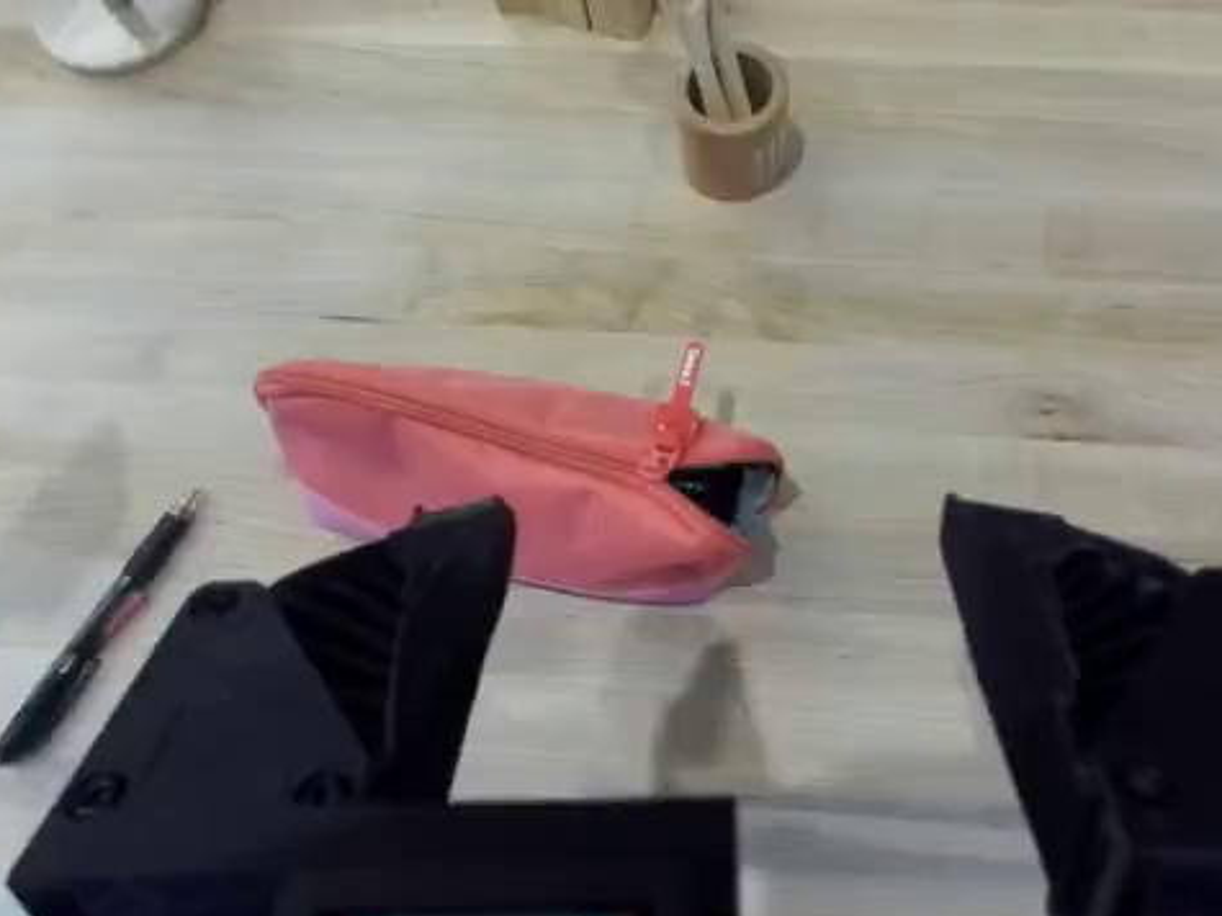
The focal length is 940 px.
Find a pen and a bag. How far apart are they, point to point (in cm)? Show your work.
Pen: pixel (101, 631), depth ≈ 44.3 cm
Bag: pixel (508, 477), depth ≈ 38.7 cm
Offset across the image ≈ 21.8 cm
Depth offset = 44.3 - 38.7 = 5.6 cm
Distance = sqrt(offset across the image^2 + depth offset^2) = sqrt(21.8^2 + 5.6^2) = 22.5 cm
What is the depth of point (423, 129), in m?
0.539
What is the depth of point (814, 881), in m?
0.400
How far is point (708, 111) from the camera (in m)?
0.481
